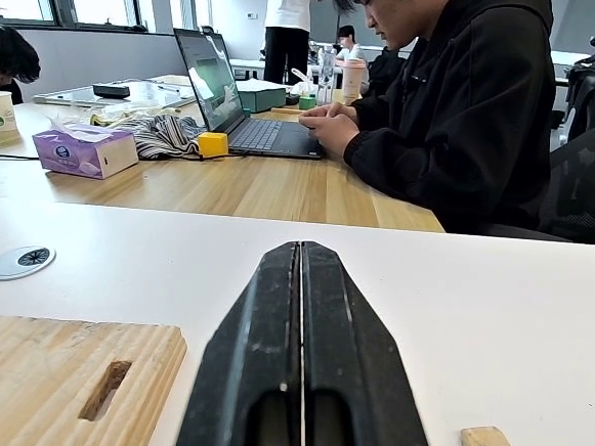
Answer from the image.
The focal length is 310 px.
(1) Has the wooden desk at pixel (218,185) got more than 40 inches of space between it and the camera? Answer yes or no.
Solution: No
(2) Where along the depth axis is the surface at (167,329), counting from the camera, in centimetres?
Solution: Maybe 21.0 centimetres.
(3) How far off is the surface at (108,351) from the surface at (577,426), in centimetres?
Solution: My estimate is 31.9 centimetres.
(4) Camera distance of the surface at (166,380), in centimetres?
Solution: I'd say 19.2 centimetres.
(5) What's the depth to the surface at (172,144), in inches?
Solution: The surface at (172,144) sits about 25.5 inches away.
